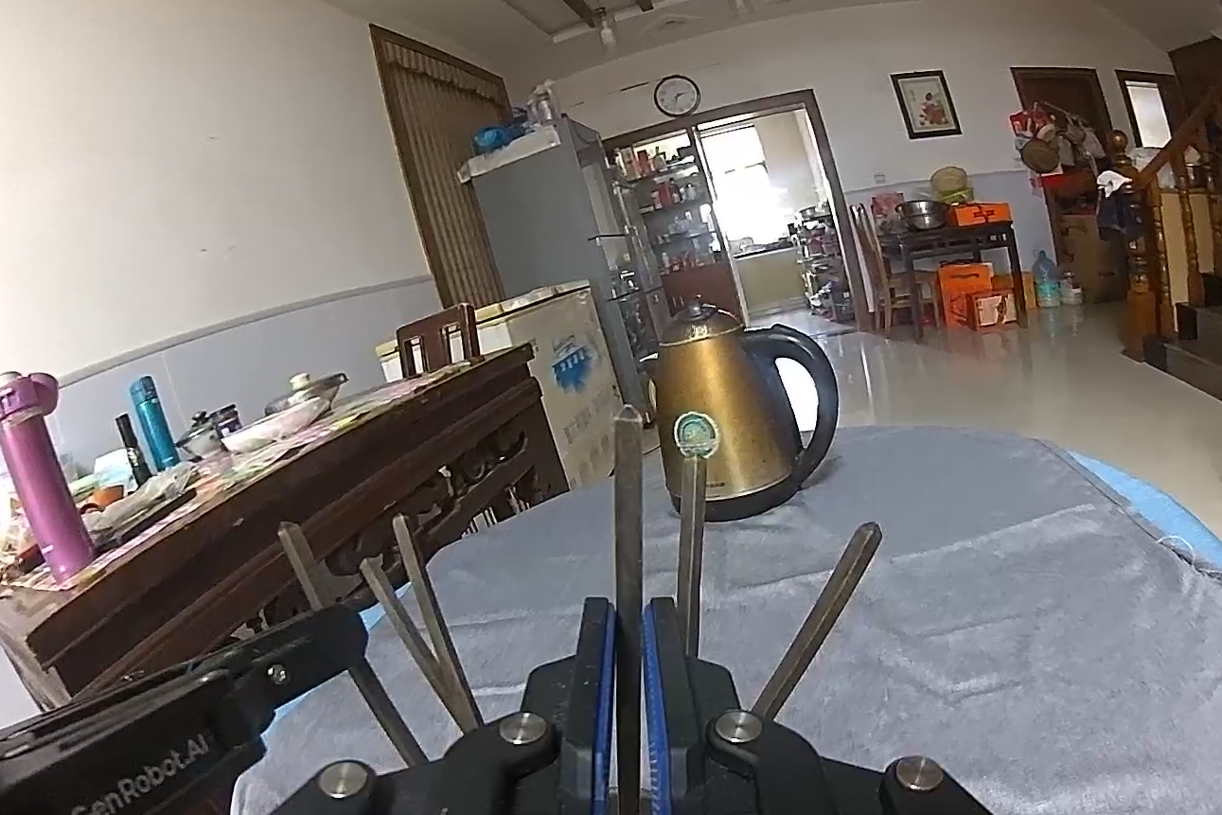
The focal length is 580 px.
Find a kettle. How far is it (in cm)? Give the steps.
Location: (717, 390)
Edge pixels: (655, 396), (829, 446)
Span in the image = sqrt((829 - 655)**2 + (446 - 396)**2) = 181 px
Real span ~ 19.8 cm
Depth = focal length * real span / span in the image = 580 * 19.8 / 181 = 63.4 cm
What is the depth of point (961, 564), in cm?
41.9
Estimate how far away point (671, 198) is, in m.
4.49
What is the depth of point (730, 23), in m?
3.62
